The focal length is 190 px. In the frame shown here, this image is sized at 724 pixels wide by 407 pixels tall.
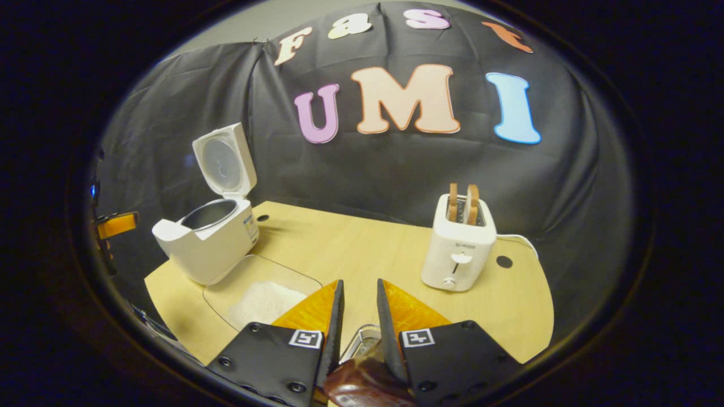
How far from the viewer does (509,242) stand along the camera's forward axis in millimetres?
431

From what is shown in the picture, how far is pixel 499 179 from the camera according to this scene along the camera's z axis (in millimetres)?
443

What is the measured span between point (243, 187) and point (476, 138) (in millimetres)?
730

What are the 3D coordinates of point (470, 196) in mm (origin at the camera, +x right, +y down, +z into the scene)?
(224, -27, 324)

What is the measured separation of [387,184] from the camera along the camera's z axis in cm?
66.0

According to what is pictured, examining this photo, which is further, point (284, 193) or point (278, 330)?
point (284, 193)

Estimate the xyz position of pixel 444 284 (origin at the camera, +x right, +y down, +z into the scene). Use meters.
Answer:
(0.163, 0.167, 0.300)

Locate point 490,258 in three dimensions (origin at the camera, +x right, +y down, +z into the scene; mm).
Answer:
(355, 155, 387)

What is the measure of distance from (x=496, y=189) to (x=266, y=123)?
1113mm

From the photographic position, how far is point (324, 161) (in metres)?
0.74

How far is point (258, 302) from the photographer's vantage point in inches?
11.42

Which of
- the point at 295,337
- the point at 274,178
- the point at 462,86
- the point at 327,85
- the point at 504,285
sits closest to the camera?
the point at 295,337

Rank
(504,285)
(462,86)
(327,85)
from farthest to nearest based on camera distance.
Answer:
(327,85), (462,86), (504,285)

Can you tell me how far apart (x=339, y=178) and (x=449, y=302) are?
0.64 meters

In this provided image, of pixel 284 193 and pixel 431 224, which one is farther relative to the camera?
pixel 284 193

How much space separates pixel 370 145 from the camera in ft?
2.05

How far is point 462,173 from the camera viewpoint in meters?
0.51

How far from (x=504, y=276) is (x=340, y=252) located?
0.45 m

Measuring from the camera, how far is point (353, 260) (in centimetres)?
45.1

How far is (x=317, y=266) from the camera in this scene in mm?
430

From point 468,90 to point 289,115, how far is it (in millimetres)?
772

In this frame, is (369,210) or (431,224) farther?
(369,210)

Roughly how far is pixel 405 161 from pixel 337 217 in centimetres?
33.9
